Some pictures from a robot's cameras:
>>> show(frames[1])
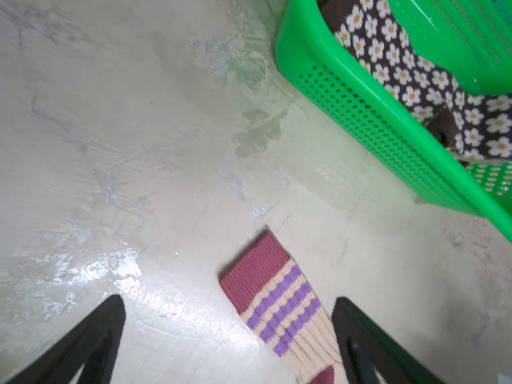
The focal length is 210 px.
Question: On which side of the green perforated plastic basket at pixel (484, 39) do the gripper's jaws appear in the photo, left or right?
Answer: left

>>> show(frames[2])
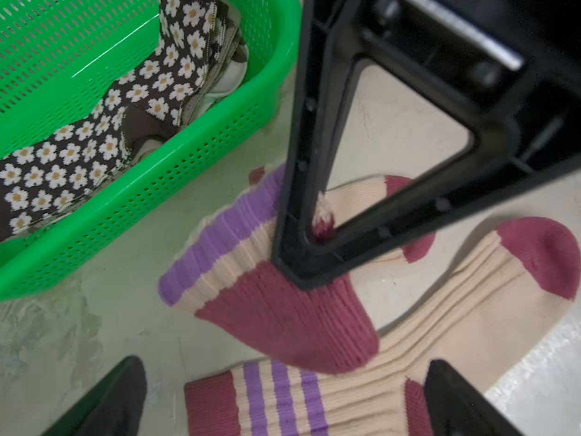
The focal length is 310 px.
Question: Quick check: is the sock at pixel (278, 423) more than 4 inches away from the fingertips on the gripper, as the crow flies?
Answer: yes

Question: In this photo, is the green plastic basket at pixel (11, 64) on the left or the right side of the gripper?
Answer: left

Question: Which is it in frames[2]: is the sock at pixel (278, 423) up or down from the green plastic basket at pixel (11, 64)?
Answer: down

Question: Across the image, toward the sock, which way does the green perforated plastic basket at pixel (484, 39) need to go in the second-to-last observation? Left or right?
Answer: left

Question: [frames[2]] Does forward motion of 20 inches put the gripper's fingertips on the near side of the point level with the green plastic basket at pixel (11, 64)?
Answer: no

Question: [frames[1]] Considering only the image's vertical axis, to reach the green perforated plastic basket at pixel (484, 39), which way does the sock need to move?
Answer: up

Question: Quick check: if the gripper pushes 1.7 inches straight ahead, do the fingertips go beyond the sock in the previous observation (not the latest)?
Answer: no

